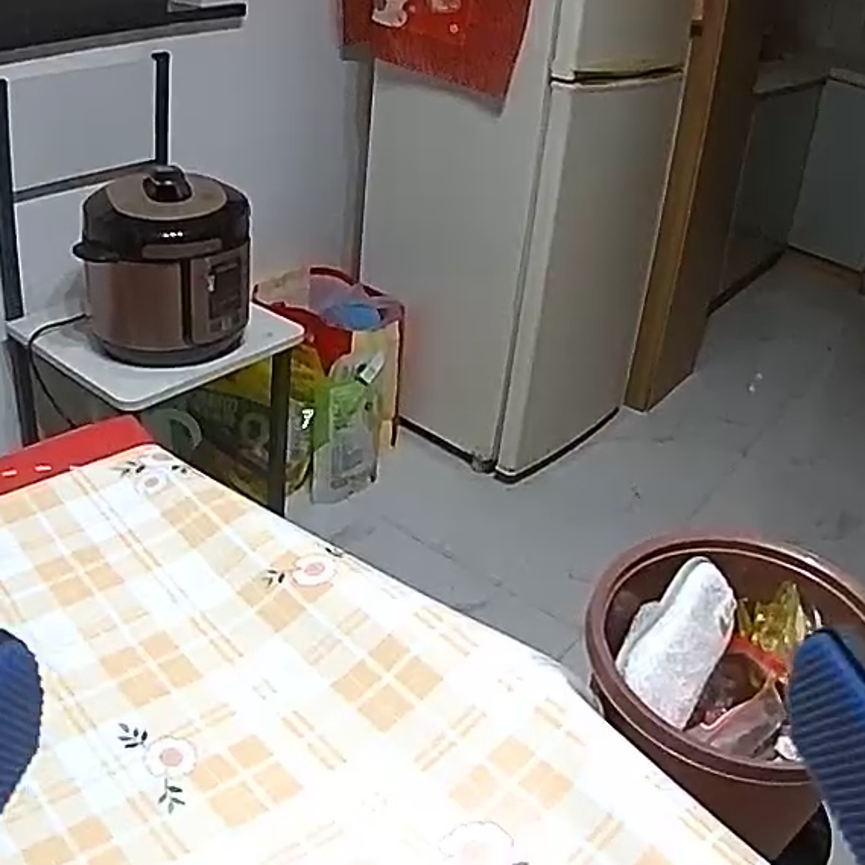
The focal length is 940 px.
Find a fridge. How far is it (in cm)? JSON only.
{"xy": [513, 216], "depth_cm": 175.5}
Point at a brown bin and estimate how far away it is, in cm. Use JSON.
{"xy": [766, 800], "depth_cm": 55.9}
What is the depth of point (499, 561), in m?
1.78
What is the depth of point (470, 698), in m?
0.52
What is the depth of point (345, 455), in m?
1.88
